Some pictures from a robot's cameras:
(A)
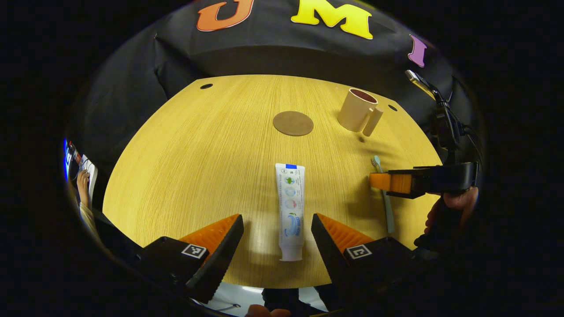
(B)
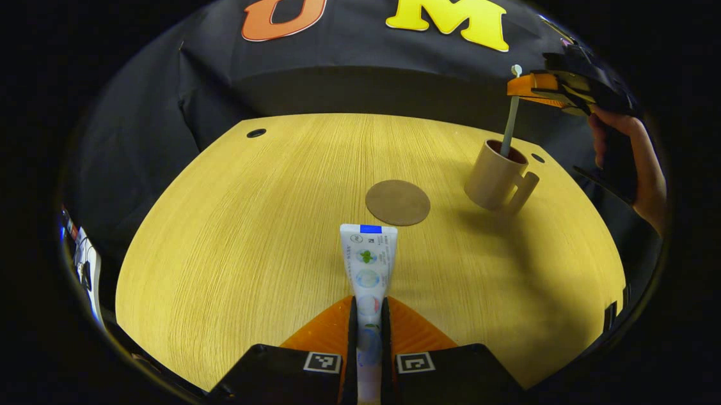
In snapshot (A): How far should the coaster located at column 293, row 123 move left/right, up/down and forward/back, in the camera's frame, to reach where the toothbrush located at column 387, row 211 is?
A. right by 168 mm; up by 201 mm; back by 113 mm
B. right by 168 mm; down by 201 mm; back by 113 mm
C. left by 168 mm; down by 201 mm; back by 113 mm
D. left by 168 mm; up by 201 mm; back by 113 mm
B

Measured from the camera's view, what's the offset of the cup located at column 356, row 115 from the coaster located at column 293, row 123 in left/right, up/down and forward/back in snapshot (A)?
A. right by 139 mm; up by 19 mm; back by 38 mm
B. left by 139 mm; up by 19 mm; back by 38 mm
A

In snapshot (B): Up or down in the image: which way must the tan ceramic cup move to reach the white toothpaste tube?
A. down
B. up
A

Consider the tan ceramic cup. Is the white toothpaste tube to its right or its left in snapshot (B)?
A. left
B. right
A

